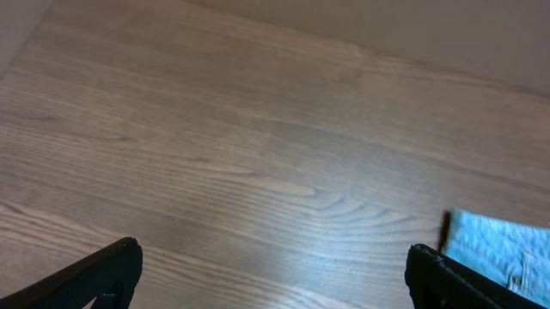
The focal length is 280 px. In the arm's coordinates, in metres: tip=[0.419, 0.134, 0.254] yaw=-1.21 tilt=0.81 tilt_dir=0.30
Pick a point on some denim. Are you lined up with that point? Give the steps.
Denim: pixel (499, 247)
Spot straight below the gripper: (260, 255)
Error right in the picture ≈ 0.312 m
Error up in the picture ≈ 0.013 m
Picture right, in the arm's axes = (cos(yaw), sin(yaw)) = (cos(-1.21), sin(-1.21)) = (0.353, -0.936)
Picture up, in the arm's axes = (-sin(yaw), cos(yaw)) = (0.936, 0.353)
Move = error right × picture right + error up × picture up = 0.312 × (0.353, -0.936) + 0.013 × (0.936, 0.353) = (0.122, -0.287) m
Goal = tip + move = (0.419, 0.134) + (0.122, -0.287) = (0.541, -0.153) m
Distance to move = √(0.122² + (-0.287)²) = 0.312 m
Lined up (within 0.02 m)? 0.312 ≥ 0.02, so no
